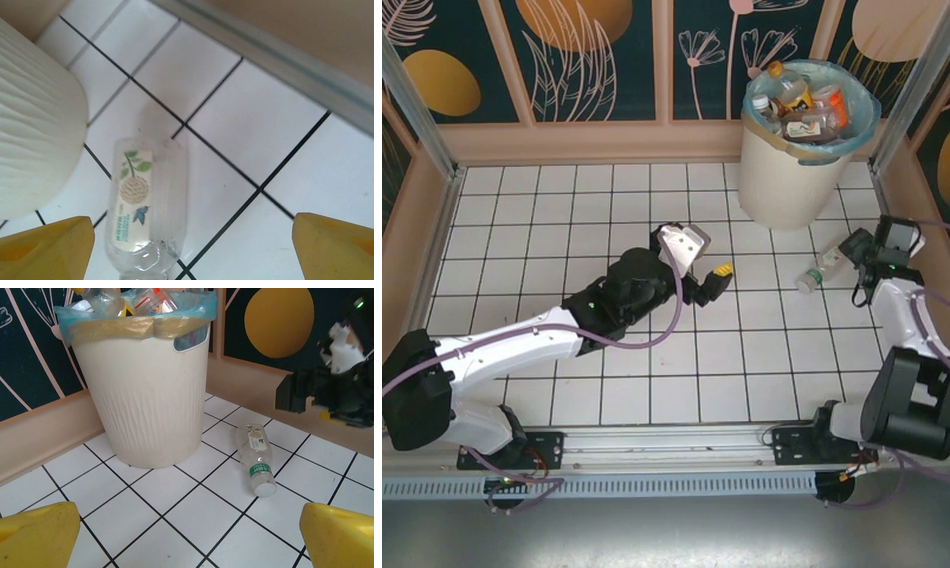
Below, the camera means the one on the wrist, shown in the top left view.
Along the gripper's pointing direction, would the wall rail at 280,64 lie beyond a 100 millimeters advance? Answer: Yes
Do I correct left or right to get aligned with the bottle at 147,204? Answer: For the bottle at 147,204, it's left.
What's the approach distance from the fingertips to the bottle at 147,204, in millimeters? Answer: Something like 67 millimeters.
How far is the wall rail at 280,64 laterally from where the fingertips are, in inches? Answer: Around 3.7 inches to the right.
